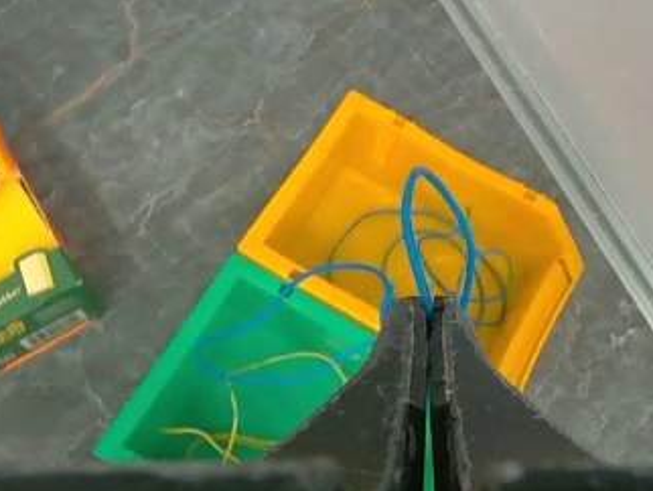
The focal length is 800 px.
> Between the surface at (21, 232) and the surface at (518, 124), which is further from where the shot was taken?
surface at (518, 124)
> What's the camera depth reading for the surface at (67, 116) (inches)? Just the number.
21.1
> What distance is the surface at (601, 25) from the camera at (inches)? Just the number.
19.7
> Which sits closer to the camera, the surface at (299, 171) or the surface at (59, 9), in this frame?
surface at (299, 171)
> What is the depth value of the surface at (510, 126) (inches)? Just the number.
21.9
> Q: distance between the surface at (59, 9) and the surface at (299, 171) (inches)? Just the number.
9.3
